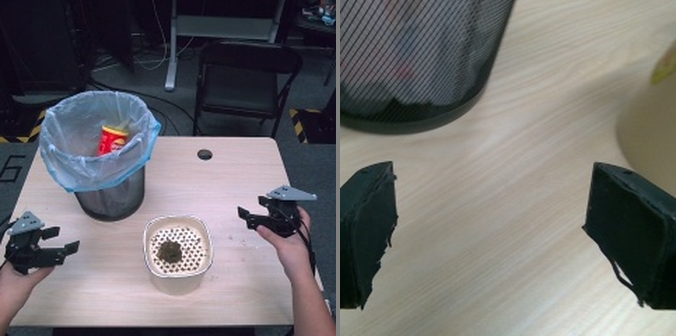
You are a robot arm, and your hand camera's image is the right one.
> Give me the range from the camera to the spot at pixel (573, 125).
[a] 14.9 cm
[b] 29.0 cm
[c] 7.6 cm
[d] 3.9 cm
b
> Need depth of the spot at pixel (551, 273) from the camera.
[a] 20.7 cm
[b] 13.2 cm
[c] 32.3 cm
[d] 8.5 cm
a
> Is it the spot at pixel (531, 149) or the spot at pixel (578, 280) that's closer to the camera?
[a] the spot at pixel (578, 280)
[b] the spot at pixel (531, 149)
a
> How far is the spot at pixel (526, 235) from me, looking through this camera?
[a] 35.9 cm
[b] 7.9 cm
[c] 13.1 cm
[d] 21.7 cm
d
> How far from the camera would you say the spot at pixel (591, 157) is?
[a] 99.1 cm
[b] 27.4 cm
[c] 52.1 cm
b
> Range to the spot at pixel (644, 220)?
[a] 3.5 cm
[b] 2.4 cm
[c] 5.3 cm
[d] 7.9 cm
d
